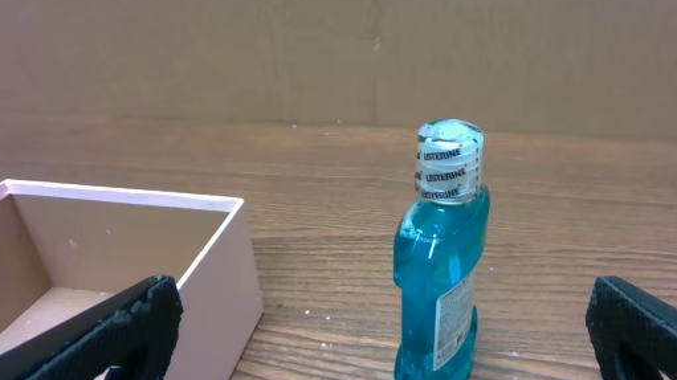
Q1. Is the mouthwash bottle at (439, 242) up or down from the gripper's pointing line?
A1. Move down.

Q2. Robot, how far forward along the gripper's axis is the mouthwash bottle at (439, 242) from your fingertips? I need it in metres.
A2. Around 0.088 m forward.

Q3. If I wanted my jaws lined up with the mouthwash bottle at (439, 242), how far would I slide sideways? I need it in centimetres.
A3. 2.8 cm to the right or so.

